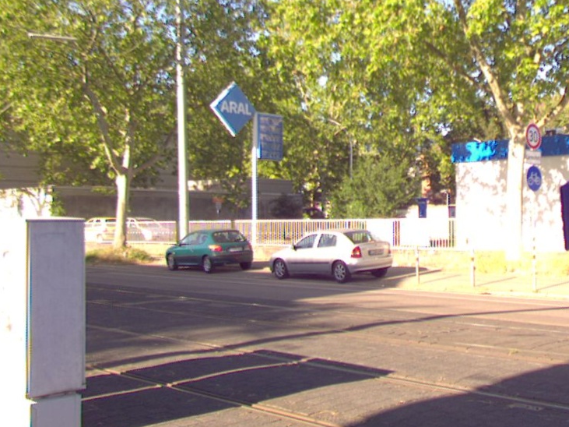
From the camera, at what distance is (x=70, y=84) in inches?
1502

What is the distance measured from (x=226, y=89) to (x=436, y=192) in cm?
4033

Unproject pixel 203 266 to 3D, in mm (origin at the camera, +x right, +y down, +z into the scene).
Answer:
(-2569, 1695, 26468)

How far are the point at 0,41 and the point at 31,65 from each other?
10.4 ft

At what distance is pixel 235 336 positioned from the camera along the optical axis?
9.67 meters

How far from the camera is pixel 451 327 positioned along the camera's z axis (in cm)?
988

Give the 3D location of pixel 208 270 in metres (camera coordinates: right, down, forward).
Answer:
(-2.38, 1.84, 26.37)

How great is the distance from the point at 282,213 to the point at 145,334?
45286 millimetres

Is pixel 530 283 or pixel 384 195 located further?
pixel 384 195

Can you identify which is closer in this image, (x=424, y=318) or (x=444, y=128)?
(x=424, y=318)

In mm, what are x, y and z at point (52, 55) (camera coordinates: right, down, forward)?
(-8544, -5778, 31068)

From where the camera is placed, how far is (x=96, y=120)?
32242mm

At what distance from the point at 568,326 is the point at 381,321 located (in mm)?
2554

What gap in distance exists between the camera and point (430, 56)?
912 inches

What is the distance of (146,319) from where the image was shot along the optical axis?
1190cm

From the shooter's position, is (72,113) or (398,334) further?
(72,113)

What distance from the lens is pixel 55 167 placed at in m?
74.2

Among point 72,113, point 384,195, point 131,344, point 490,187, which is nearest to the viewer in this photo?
point 131,344

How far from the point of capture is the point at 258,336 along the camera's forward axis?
963 cm

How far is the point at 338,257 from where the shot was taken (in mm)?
21262

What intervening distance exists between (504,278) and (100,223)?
27.9 metres

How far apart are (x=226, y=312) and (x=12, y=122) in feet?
118

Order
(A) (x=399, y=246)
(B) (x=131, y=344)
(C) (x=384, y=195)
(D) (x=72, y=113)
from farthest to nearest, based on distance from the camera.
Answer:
(D) (x=72, y=113)
(C) (x=384, y=195)
(A) (x=399, y=246)
(B) (x=131, y=344)
